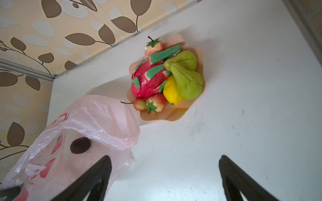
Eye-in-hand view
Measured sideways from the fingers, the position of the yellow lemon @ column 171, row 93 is 0.8 inches right.
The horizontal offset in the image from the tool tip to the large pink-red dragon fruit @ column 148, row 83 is 1.6 inches left.
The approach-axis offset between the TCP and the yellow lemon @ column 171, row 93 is 8.1 inches.
